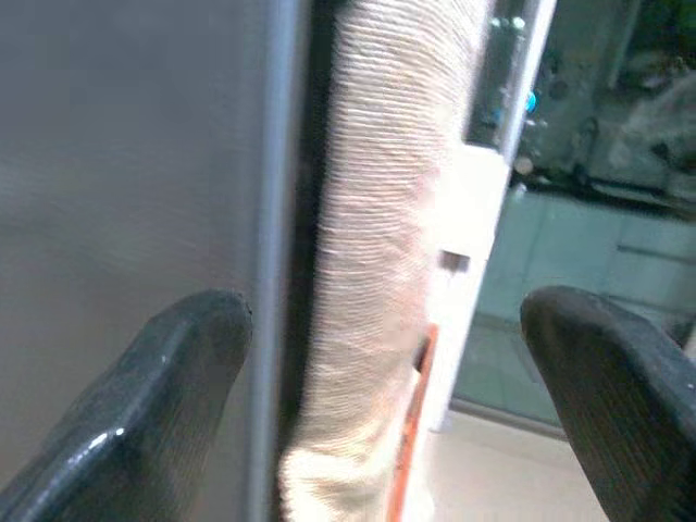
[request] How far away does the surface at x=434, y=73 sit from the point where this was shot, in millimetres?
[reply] about 108 millimetres
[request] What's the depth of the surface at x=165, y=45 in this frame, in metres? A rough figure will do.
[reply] about 0.10 metres
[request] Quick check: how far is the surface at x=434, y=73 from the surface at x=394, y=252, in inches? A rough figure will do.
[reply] about 2 inches
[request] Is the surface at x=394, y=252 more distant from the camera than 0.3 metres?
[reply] no
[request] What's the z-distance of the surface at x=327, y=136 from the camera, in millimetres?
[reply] about 103 millimetres
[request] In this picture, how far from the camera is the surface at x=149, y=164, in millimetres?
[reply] about 115 millimetres
